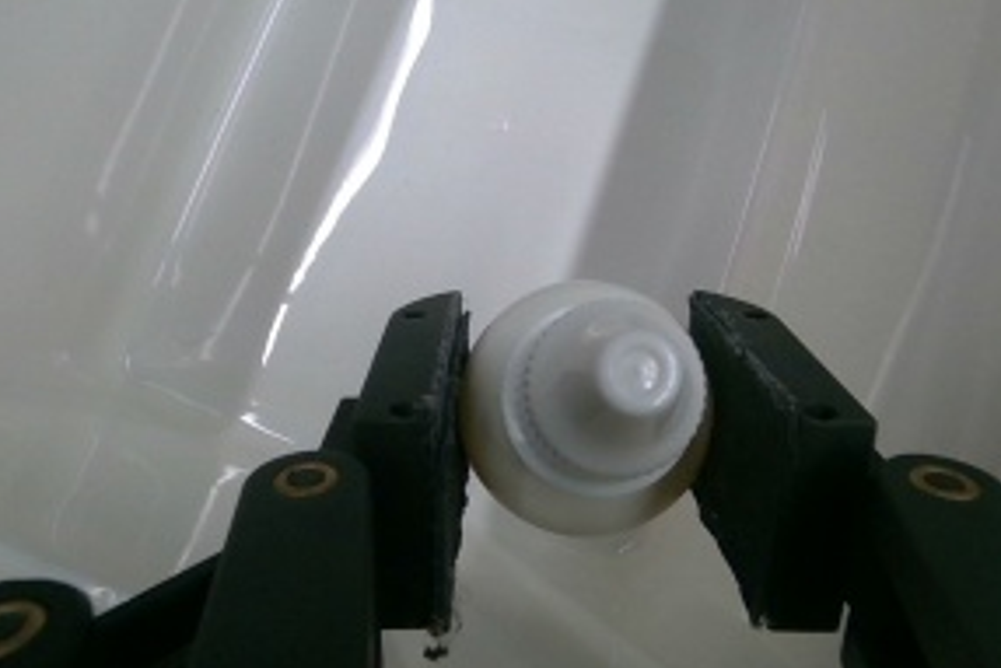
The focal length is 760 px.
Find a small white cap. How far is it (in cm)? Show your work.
Position in the image: (586, 407)
Opposite edges: (467, 409), (708, 409)
Span in pixels = 708 − 467 = 241 px
Physical span ≈ 2.8 cm
Distance from the camera = focal length × physical span ÷ span in pixels = 760 × 2.8 ÷ 241 = 8.8 cm
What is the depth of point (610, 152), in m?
0.222
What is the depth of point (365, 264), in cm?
21.5
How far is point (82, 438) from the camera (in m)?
0.206
